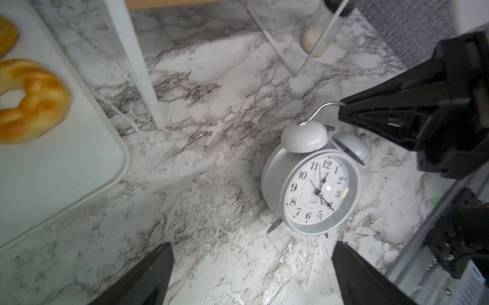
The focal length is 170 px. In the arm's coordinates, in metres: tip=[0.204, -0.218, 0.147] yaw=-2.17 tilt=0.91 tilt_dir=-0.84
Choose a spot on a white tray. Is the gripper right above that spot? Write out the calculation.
White tray: pixel (56, 169)
Going straight down, the gripper lands at: (219, 241)
Offset right in the picture ≈ -0.185 m
Offset up in the picture ≈ 0.071 m
Picture right, in the arm's axes = (cos(yaw), sin(yaw)) = (cos(-2.17), sin(-2.17)) = (-0.564, -0.826)
Picture up, in the arm's axes = (-sin(yaw), cos(yaw)) = (0.826, -0.564)
Move = offset right × picture right + offset up × picture up = -0.185 × (-0.564, -0.826) + 0.071 × (0.826, -0.564) = (0.163, 0.113) m
New position = tip + move = (0.204, -0.218) + (0.163, 0.113) = (0.367, -0.105) m
Length of the move = √(0.163² + 0.113²) = 0.198 m
Lined up (within 0.02 m)? 0.198 ≥ 0.02, so no
